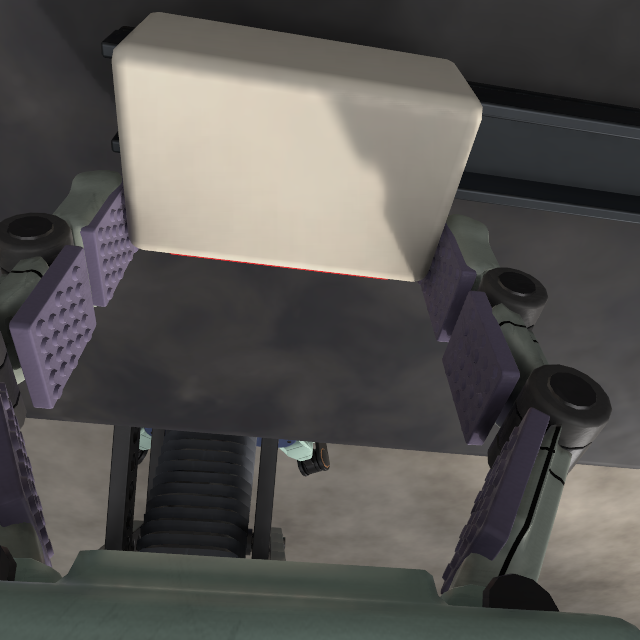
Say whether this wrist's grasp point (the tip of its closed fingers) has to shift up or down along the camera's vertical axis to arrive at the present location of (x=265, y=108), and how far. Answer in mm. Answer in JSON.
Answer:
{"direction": "up", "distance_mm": 27}

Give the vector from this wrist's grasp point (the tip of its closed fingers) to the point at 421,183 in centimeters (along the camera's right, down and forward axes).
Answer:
(3.3, -1.4, -1.3)

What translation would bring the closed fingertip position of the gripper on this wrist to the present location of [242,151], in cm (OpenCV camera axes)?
(-0.8, -2.0, -1.9)

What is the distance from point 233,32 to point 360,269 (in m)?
0.064

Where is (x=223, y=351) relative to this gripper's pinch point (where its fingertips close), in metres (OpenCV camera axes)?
(-0.033, 0.031, 0.099)

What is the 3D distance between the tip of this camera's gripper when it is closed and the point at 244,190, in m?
0.020

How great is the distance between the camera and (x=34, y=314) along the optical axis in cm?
9.3

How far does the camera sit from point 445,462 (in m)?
1.644

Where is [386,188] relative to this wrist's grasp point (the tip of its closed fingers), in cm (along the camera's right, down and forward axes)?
(2.5, -1.3, -1.2)

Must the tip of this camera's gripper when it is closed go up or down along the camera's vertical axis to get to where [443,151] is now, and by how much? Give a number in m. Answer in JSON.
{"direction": "up", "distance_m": 0.020}

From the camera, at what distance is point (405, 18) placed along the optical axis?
152mm

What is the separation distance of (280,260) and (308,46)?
0.168ft

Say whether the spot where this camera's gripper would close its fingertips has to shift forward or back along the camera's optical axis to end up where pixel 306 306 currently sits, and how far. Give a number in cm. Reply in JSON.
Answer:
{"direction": "forward", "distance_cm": 8.2}

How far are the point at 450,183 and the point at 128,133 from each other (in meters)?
0.074

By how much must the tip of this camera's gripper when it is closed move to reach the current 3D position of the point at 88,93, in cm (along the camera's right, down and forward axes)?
(-6.2, -5.2, 2.6)

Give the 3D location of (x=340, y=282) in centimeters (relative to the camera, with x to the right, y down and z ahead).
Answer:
(0.8, -1.5, 21.3)

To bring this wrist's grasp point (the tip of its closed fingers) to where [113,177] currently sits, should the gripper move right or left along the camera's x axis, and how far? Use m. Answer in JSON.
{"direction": "left", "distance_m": 0.041}

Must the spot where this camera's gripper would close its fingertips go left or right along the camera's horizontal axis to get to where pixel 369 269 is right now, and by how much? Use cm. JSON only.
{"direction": "right", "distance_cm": 2.3}

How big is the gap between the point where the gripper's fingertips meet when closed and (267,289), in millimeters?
77

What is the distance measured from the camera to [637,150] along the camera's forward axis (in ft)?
0.564
